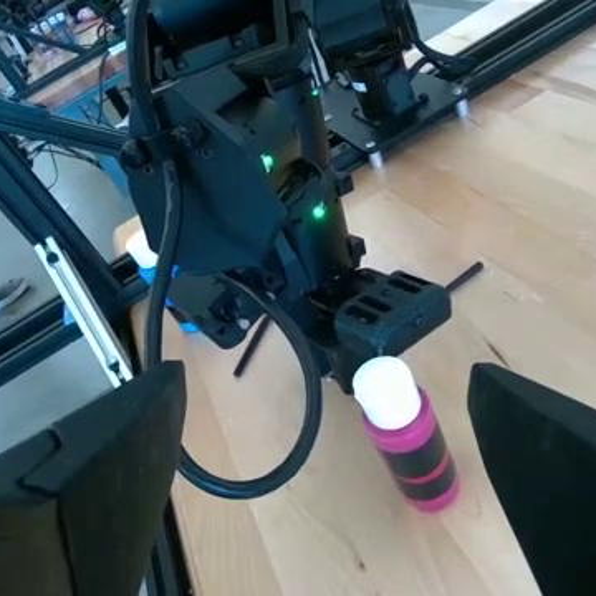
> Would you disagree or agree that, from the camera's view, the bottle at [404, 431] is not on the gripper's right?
disagree
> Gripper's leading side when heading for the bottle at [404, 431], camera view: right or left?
right
